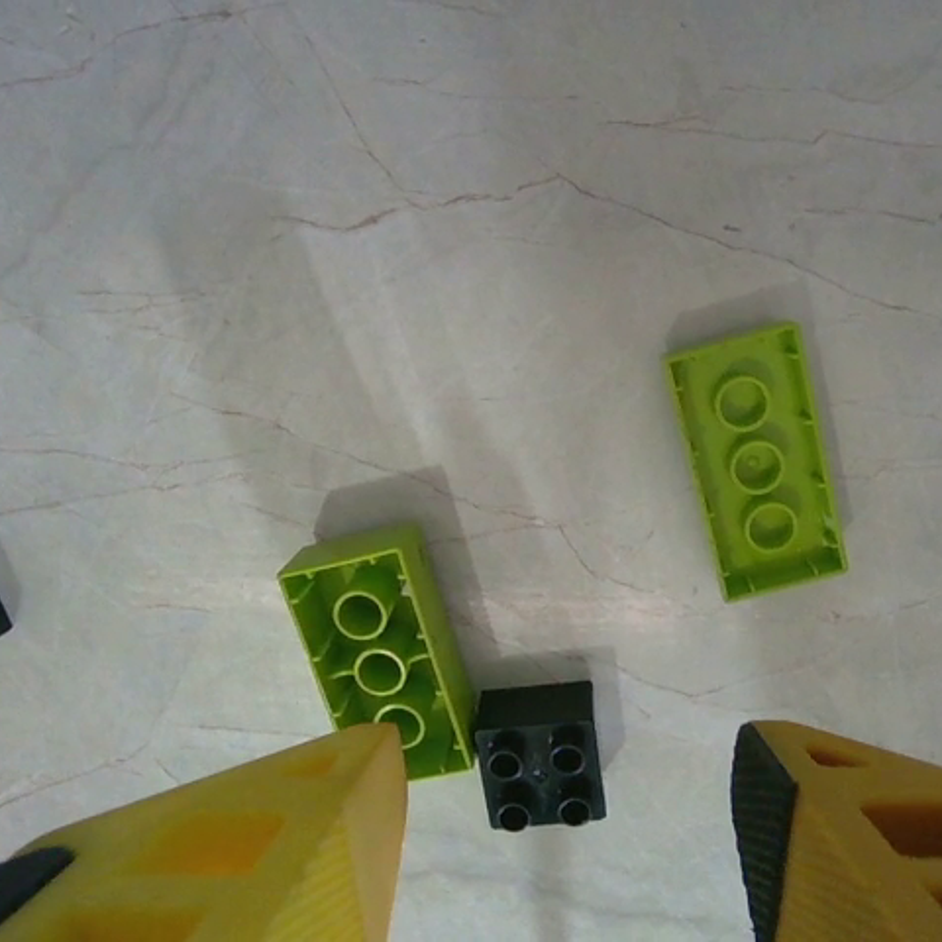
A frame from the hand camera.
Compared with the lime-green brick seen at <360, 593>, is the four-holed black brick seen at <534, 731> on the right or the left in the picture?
right
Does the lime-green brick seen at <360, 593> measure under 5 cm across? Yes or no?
yes
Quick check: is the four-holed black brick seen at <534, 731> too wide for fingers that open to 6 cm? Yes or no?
no
